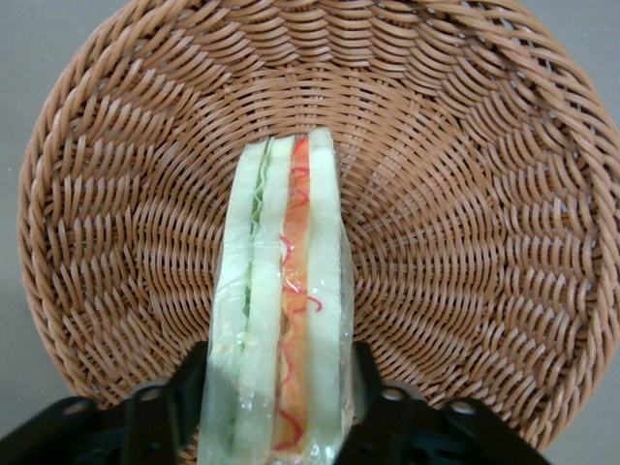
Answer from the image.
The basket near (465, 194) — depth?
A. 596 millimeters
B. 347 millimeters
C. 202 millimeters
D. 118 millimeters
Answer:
C
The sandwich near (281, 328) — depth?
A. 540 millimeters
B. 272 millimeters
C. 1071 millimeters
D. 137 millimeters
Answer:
D
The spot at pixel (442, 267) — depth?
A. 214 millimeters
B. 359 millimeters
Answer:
A
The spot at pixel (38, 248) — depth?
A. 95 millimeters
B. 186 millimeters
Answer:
B
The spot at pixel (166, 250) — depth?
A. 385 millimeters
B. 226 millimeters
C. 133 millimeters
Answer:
B
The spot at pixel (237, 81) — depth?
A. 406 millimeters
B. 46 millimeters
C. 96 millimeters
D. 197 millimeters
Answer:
D
